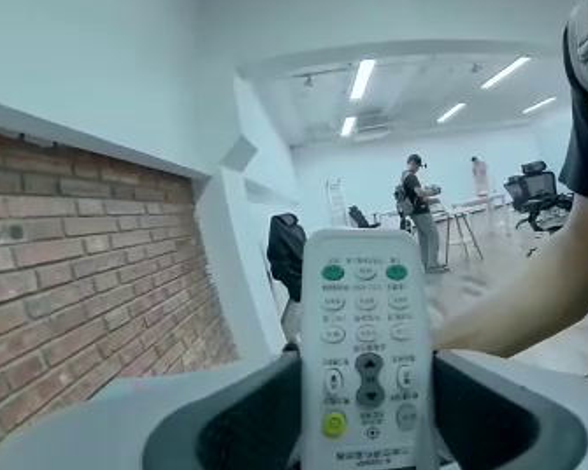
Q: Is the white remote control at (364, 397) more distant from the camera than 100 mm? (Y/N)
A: N.
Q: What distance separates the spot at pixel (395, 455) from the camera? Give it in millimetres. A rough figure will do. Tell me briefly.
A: Around 71 mm.
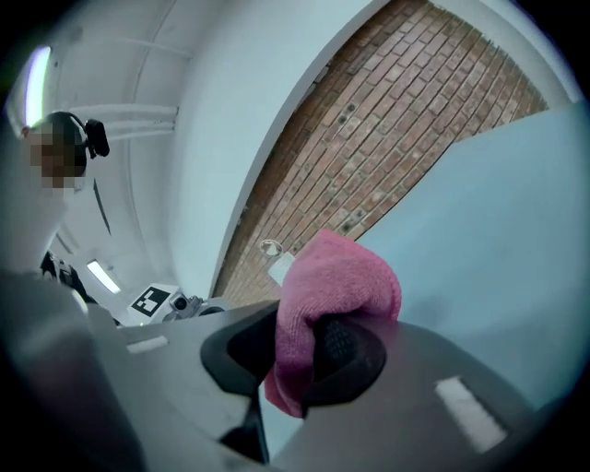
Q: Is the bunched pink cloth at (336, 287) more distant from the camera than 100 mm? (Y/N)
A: N.
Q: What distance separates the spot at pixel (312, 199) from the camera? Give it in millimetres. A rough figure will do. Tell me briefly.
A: Around 723 mm.
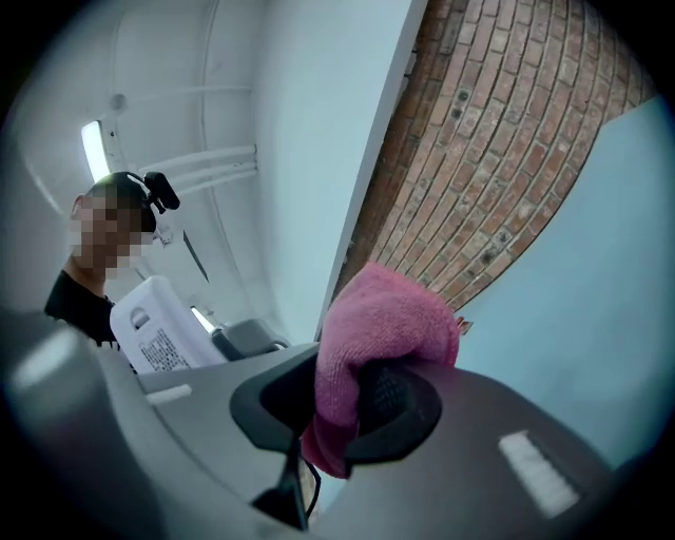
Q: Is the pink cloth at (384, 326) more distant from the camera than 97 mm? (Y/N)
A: N.
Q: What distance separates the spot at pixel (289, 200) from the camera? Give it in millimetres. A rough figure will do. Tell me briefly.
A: Around 1144 mm.
